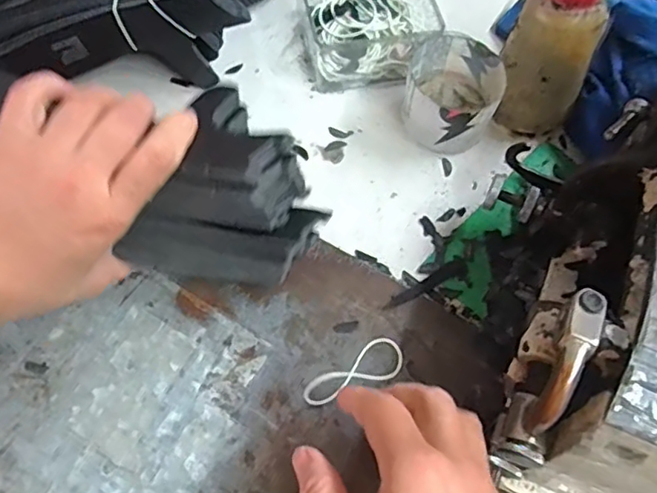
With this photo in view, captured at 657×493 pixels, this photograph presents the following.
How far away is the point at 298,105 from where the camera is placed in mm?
454

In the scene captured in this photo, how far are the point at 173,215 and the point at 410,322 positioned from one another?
0.163 m

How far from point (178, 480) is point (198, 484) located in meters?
0.012

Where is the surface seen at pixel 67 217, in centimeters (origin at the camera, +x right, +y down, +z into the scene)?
(-12.5, -1.4, 28.2)

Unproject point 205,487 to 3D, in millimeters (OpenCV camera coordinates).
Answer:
(-70, 136, 332)

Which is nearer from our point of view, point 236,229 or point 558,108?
point 236,229

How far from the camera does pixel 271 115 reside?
445mm

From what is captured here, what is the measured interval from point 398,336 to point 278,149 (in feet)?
0.470

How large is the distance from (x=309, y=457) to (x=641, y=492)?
0.151 meters

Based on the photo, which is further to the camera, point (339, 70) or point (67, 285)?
point (339, 70)

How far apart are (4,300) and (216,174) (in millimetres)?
118

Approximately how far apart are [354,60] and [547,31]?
145 millimetres

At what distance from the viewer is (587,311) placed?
256 mm

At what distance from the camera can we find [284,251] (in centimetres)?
34.1

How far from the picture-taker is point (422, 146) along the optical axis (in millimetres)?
439

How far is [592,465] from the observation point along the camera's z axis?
0.268 m

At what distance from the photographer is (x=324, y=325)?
375mm

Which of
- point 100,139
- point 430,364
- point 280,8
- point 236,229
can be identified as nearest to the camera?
point 100,139

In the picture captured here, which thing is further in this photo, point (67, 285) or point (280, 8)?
point (280, 8)

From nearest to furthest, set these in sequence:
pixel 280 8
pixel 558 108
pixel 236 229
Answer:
pixel 236 229
pixel 558 108
pixel 280 8

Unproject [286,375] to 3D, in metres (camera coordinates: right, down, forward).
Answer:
(-0.026, 0.079, 0.362)

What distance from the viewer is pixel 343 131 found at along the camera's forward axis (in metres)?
0.447

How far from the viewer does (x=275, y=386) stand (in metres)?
0.359
